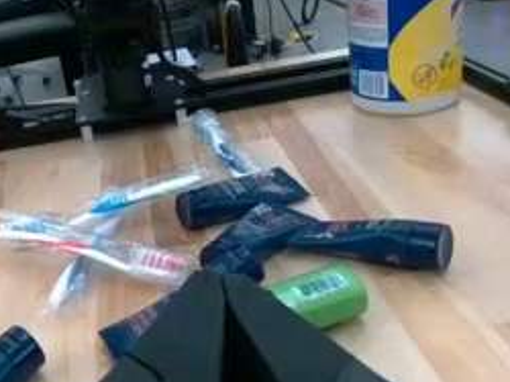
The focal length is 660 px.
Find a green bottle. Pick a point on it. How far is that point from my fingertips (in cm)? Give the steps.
Where the fingertips would meet: pixel (223, 300), depth ≈ 10.9 cm
Green bottle: pixel (323, 295), depth ≈ 36.8 cm
Forward = object depth - fingertip depth = 36.8 - 10.9 = 25.9 cm
Right of the fingertips ≈ 8.1 cm
Down from the fingertips ≈ 4.1 cm
Distance = √(forward² + right² + down²) = √(25.9² + 8.1² + 4.1²) = 27.4 cm
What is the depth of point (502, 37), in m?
3.80
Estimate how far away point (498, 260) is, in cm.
41.0
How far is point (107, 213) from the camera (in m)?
0.54
